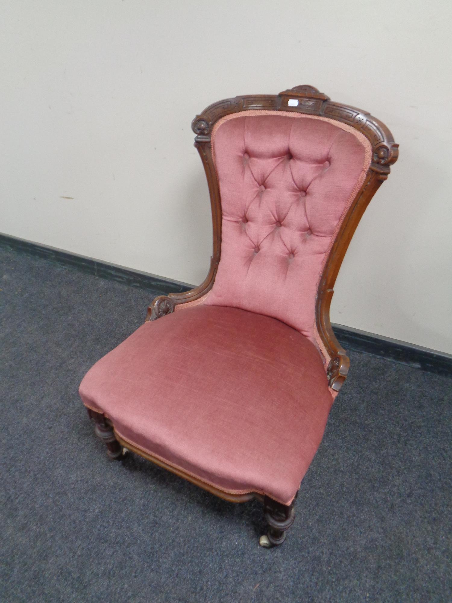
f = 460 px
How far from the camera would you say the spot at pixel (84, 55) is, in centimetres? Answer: 138.9 cm
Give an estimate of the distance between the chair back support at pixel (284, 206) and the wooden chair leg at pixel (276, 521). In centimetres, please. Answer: 66.8 cm
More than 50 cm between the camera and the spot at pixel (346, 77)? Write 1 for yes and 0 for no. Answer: 1
